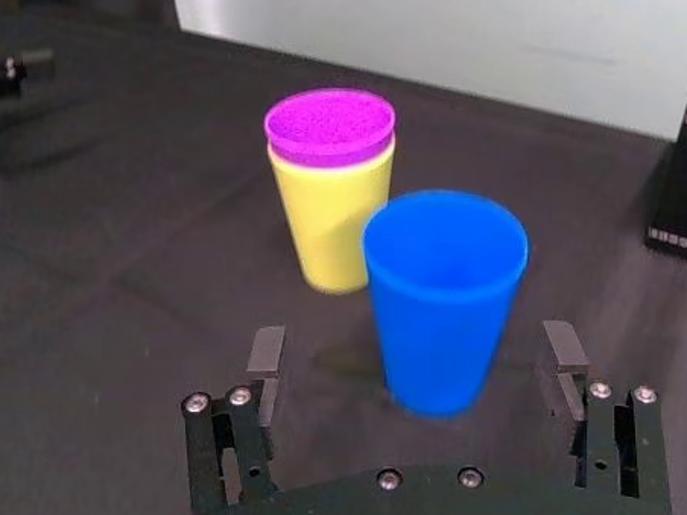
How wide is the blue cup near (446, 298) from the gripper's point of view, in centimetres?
5.4 centimetres
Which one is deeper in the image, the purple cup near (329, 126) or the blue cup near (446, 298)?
the purple cup
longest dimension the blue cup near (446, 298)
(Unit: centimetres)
9.4 centimetres
